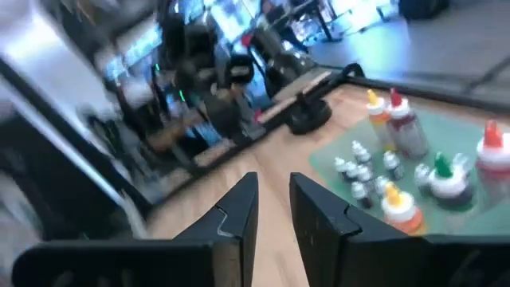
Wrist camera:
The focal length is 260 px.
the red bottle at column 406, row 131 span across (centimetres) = 4.4
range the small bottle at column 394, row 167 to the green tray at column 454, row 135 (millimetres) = 126
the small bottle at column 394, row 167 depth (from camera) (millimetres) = 385
